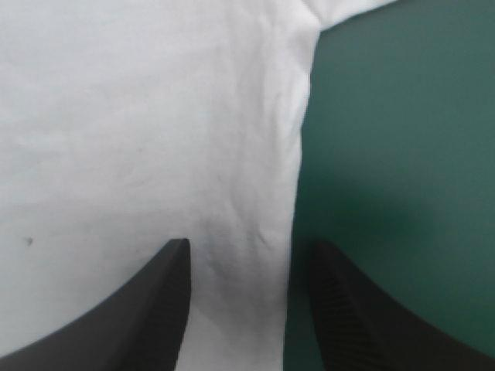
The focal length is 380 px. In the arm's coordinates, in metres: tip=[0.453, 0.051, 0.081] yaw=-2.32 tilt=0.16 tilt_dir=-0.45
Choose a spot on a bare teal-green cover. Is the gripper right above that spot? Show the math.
Bare teal-green cover: pixel (402, 154)
Spot straight below the gripper: (250, 267)
Offset right in the picture ≈ 0.043 m
Offset up in the picture ≈ 0.037 m
Picture right, in the arm's axes = (cos(yaw), sin(yaw)) = (cos(-2.32), sin(-2.32)) = (-0.681, -0.732)
Picture up, in the arm's axes = (-sin(yaw), cos(yaw)) = (0.732, -0.681)
Move = offset right × picture right + offset up × picture up = 0.043 × (-0.681, -0.732) + 0.037 × (0.732, -0.681) = (-0.002, -0.057) m
Target = tip + move = (0.453, 0.051) + (-0.002, -0.057) = (0.451, -0.006) m
Distance to move = √((-0.002)² + (-0.057)²) = 0.057 m
Lined up (within 0.02 m)? 0.057 ≥ 0.02, so no
